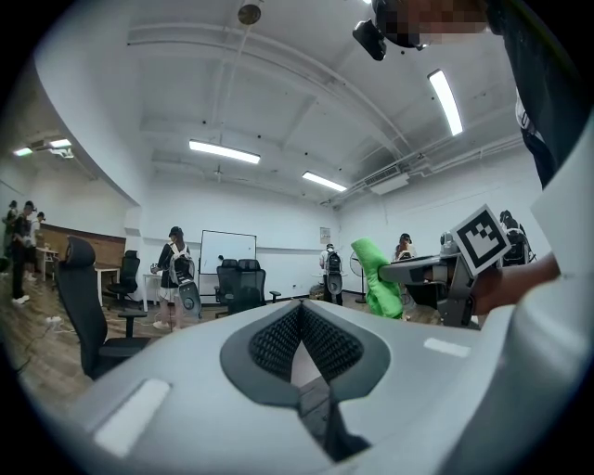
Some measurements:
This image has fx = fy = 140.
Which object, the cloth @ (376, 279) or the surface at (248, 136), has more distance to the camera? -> The surface at (248, 136).
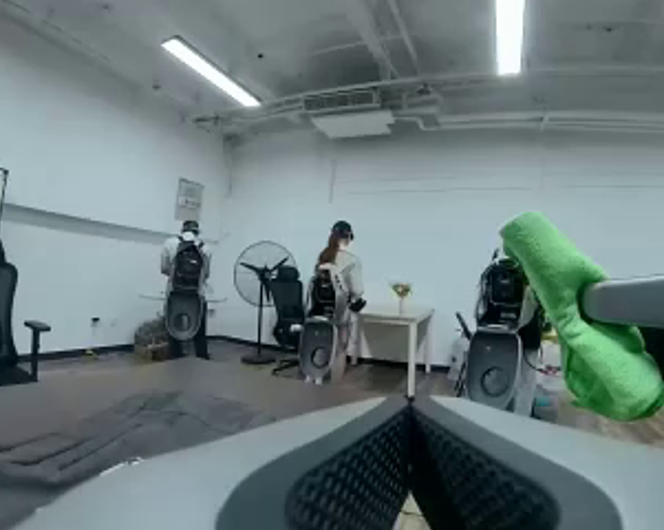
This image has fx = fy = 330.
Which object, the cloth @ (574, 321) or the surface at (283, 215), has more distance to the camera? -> The surface at (283, 215).
